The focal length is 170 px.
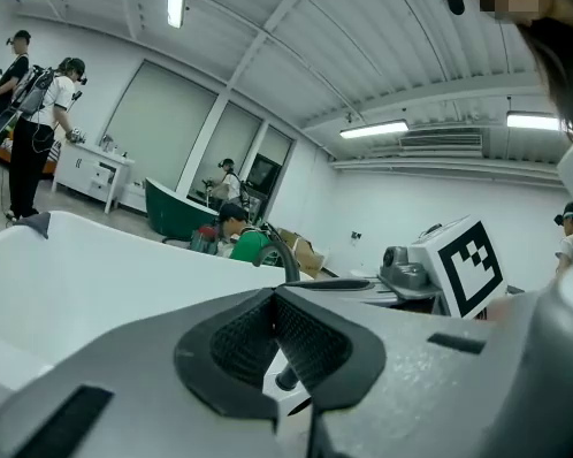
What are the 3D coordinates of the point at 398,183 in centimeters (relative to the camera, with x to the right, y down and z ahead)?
(229.1, -85.7, 315.9)

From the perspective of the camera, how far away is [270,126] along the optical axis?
3.233m

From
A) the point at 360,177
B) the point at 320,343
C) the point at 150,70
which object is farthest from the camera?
the point at 360,177

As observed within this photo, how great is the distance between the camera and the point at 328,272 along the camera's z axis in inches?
159.70

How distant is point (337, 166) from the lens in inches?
159.54

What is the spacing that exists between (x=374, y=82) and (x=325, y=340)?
2.748 meters

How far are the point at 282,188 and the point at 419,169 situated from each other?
277.8 cm

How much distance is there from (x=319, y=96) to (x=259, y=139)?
1.416 meters

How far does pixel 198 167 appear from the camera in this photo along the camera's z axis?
9.037 feet

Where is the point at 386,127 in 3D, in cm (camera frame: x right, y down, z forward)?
(147.0, -141.0, 207.9)

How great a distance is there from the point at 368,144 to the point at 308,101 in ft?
5.118

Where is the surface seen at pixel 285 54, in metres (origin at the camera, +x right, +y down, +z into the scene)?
(0.048, -2.298, 1.636)

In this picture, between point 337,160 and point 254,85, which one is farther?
point 337,160

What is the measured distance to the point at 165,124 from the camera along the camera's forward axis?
2.218 metres

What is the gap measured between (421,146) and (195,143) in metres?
3.846

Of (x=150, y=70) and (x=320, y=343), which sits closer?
(x=320, y=343)

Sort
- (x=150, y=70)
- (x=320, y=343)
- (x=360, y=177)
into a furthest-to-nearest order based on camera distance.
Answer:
(x=360, y=177), (x=150, y=70), (x=320, y=343)

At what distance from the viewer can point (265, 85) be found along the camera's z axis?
240.9 cm

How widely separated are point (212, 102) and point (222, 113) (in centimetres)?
28.0

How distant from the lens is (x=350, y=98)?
215.8cm

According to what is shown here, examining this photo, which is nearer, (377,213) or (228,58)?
(228,58)

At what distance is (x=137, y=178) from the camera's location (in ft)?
7.353

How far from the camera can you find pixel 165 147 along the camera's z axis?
7.703ft
